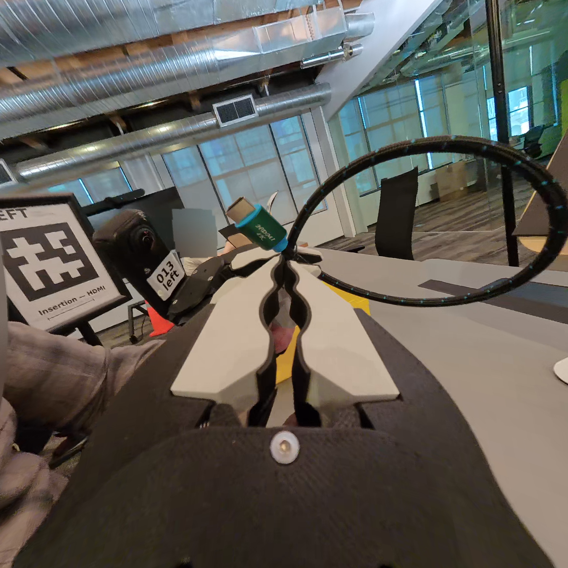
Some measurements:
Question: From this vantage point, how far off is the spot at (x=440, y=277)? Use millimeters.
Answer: 661

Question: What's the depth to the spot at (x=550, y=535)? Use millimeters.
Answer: 187

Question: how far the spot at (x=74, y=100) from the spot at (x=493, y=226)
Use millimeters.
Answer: 4874

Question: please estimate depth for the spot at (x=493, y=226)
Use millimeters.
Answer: 2915

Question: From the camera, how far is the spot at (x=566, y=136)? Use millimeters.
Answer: 306

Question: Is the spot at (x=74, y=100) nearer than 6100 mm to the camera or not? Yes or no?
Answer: yes

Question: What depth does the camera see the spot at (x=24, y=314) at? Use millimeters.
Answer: 499

